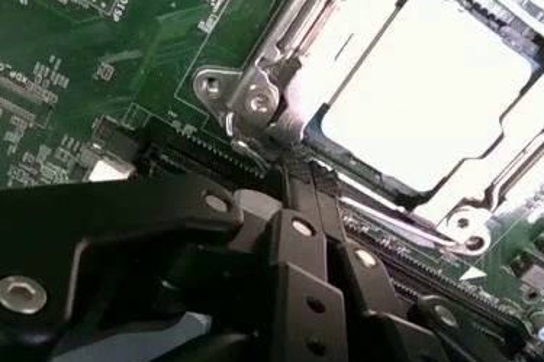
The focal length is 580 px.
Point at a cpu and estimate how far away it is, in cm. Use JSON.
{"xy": [422, 86], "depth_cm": 14.4}
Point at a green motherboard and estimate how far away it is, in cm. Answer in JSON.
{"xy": [83, 13], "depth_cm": 14.3}
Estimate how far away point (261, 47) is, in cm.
14.2
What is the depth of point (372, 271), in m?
0.120
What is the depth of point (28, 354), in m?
0.068
